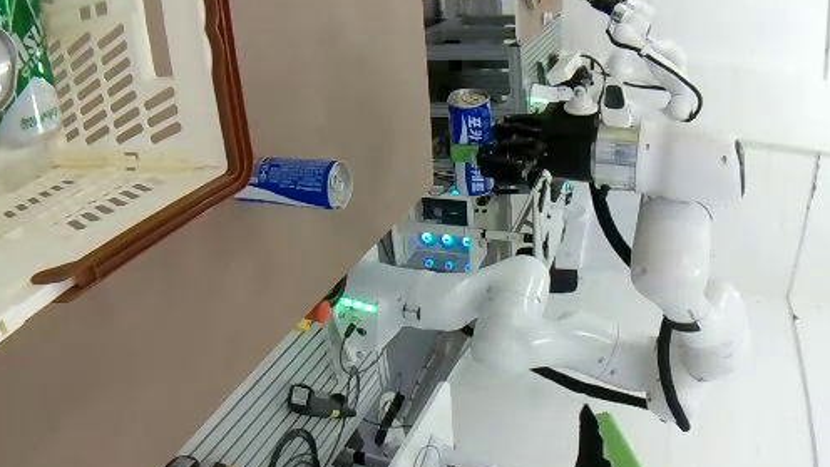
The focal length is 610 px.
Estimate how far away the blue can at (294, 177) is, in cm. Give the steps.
True size: about 5.0 cm
Edge pixels: (293, 205), (295, 158)
Size in pixels = sqrt((295 - 293)^2 + (205 - 158)^2) = 47 px
Distance from the camera = focal length * true size / size in pixels = 610 * 5.0 / 47 = 64.9 cm
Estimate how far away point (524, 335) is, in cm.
102.1
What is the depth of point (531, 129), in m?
0.698
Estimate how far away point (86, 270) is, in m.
0.265
